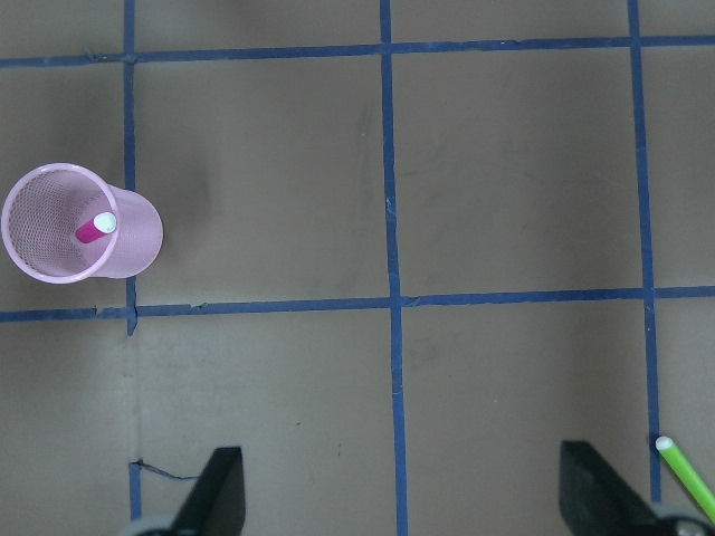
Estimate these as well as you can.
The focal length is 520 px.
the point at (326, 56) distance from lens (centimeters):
49.1
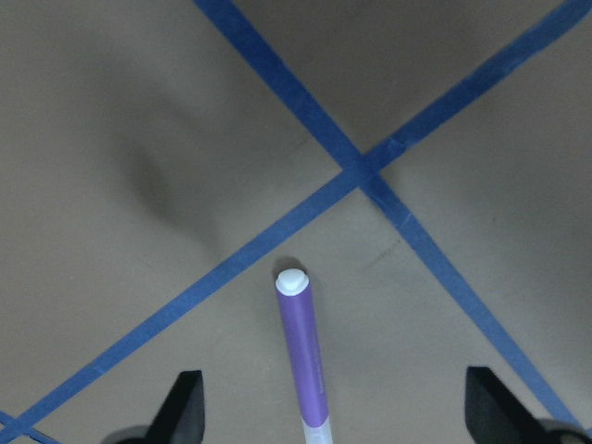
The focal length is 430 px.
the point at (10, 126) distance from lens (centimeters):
16.4
